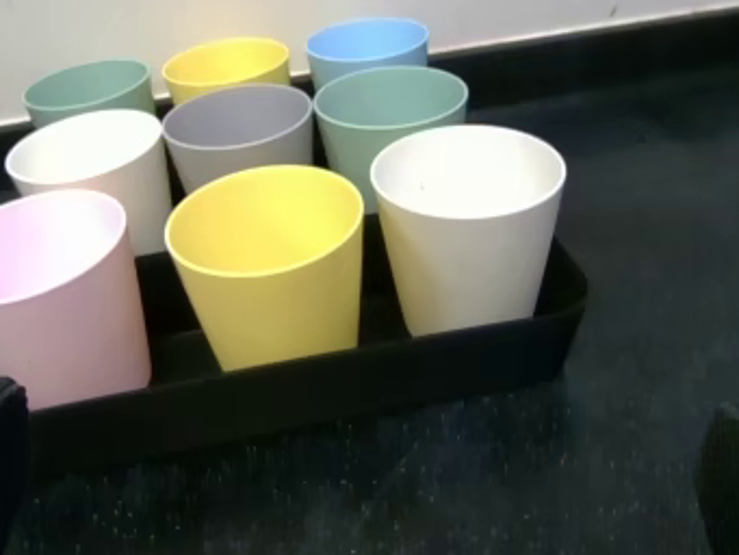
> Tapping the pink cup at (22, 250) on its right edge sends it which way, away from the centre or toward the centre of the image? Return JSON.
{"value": "away from the centre"}
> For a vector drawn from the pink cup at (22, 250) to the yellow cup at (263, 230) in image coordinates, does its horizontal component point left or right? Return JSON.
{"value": "right"}
